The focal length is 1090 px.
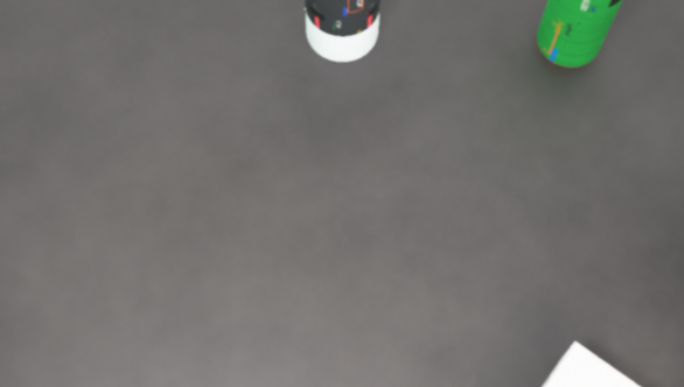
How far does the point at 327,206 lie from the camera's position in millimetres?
848

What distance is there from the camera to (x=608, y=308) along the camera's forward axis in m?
0.820

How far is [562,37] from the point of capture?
2.807 feet

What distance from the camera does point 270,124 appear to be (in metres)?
0.874

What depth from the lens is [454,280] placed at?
0.827 metres

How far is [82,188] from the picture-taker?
33.55 inches

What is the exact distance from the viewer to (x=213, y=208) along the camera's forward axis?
847 millimetres

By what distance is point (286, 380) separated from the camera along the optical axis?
31.40 inches

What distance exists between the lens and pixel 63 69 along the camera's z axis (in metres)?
0.891
